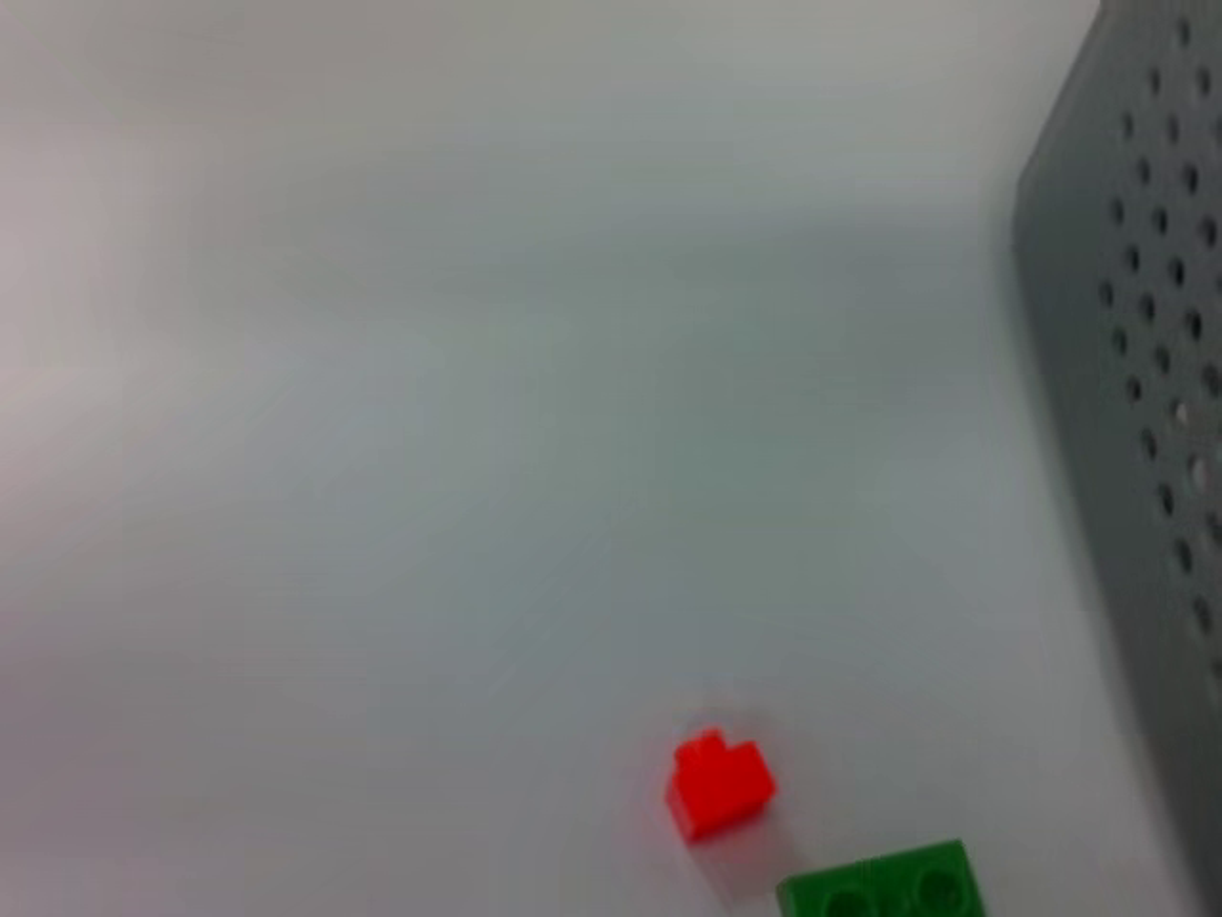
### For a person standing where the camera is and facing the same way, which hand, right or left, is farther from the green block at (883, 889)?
Left.

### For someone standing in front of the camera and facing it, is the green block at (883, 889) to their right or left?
Left.

